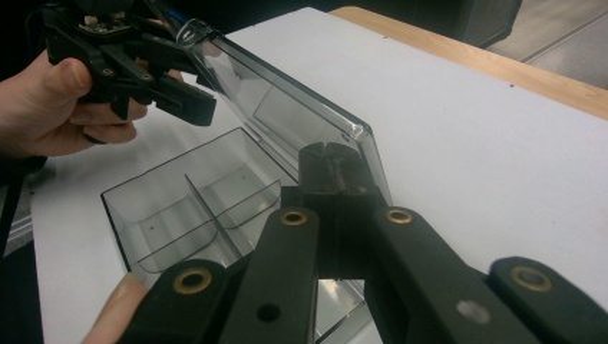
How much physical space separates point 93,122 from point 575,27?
2.61 meters

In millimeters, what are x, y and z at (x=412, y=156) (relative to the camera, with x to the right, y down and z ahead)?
(104, -14, 298)

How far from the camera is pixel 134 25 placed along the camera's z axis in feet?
0.82

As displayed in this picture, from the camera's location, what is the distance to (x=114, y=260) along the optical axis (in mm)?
242

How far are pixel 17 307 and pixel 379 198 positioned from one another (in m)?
0.38

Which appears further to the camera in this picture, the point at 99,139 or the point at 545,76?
the point at 545,76

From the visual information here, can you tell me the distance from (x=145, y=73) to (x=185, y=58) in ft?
0.18

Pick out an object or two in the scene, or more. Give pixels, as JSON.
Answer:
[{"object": "clear lid", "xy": [278, 108]}]

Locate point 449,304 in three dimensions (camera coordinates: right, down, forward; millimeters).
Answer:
(23, 21, 49)

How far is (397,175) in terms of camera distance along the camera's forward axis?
0.927ft

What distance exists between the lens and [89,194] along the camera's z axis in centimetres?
29.5

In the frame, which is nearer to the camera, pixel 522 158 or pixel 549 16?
pixel 522 158

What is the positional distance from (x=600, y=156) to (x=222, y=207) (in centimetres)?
34.1

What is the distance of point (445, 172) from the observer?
281 millimetres

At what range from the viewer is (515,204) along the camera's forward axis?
0.824ft

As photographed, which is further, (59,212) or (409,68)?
(409,68)

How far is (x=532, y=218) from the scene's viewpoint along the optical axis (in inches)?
9.48

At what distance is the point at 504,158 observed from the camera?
0.944ft
